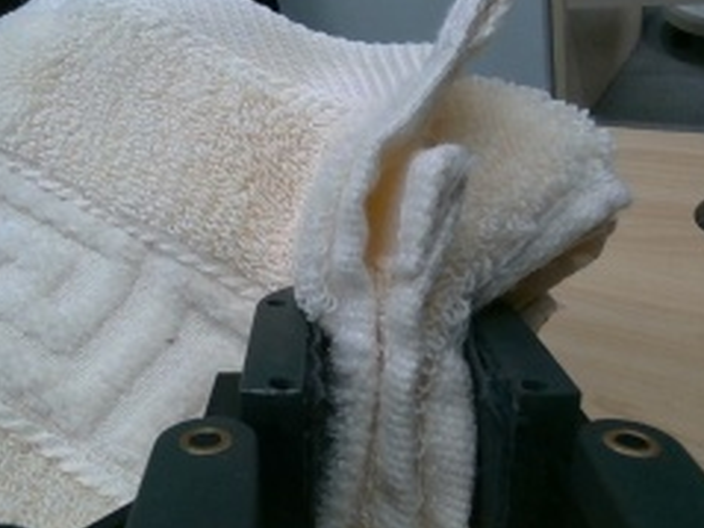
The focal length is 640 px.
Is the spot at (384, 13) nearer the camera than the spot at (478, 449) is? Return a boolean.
false
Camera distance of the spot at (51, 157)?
roughly 11 centimeters
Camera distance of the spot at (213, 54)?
roughly 11 centimeters
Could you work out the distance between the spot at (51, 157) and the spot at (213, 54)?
roughly 3 centimeters
